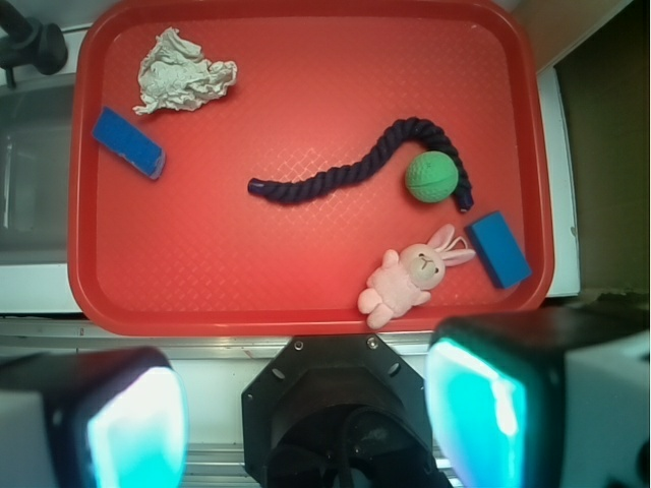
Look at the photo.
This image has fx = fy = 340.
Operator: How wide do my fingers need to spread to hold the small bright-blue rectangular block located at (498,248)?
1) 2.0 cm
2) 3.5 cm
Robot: 2
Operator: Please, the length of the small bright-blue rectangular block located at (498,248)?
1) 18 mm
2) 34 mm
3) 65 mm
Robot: 3
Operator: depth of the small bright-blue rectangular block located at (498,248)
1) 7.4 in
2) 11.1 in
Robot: 2
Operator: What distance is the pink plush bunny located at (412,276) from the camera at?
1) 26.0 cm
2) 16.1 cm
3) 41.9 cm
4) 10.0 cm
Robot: 1
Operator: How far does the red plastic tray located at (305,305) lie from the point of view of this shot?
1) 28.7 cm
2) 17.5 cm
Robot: 1
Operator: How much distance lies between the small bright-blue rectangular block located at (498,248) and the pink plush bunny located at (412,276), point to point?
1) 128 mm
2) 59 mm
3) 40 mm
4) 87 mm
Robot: 4
